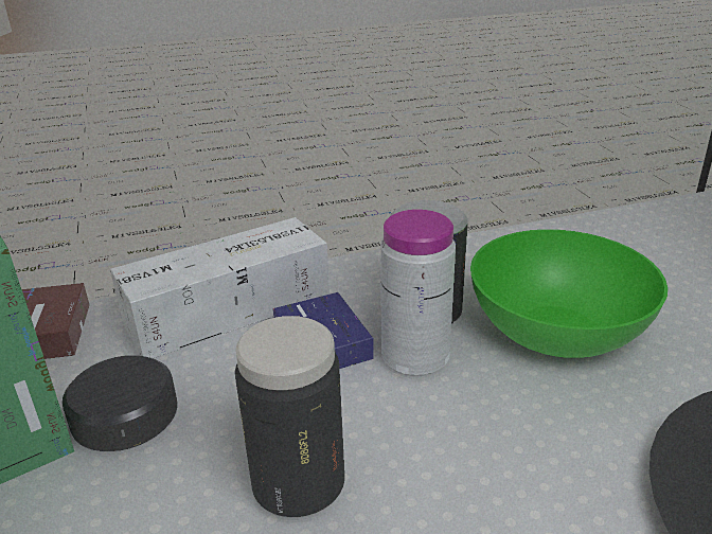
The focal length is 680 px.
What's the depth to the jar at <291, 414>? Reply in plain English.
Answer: The range from the camera to the jar at <291, 414> is 42.8 cm.
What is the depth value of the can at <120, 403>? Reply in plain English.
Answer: Along the camera's viewing axis, the can at <120, 403> is 54.0 cm out.
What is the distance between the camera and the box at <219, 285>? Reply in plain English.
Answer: Judging by eye, the box at <219, 285> is 64.7 cm from the camera.
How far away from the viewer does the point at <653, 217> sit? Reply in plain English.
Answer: The camera sees the point at <653, 217> at a depth of 86.5 cm.
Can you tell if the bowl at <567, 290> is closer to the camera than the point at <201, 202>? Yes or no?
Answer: Yes
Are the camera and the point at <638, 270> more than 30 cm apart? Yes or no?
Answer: Yes
